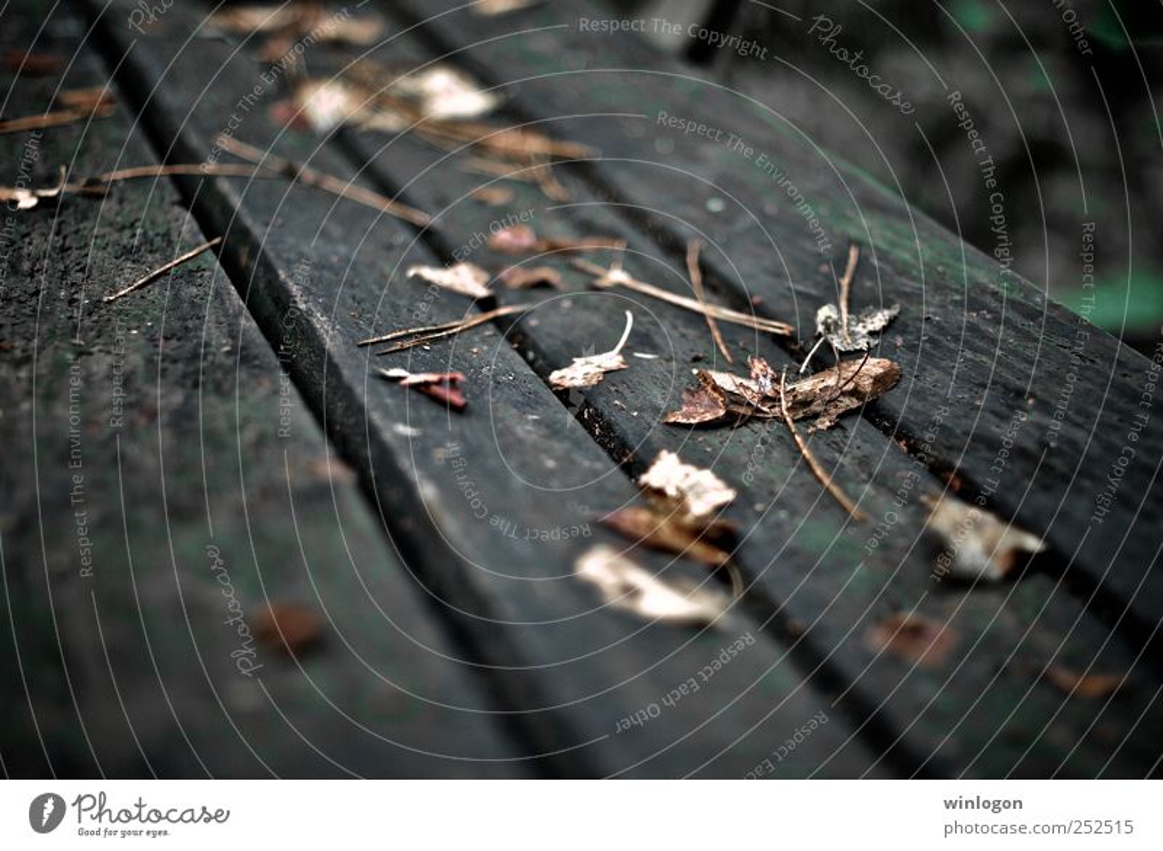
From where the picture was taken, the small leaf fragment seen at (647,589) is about 23 cm away.
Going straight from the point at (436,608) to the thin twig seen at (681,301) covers 14 cm.
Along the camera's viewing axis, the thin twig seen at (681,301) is 32 cm out.
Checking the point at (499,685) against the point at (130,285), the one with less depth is the point at (499,685).
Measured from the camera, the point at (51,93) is 37 cm away.
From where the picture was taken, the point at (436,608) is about 22 cm away.
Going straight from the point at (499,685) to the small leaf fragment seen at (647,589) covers 4 cm.
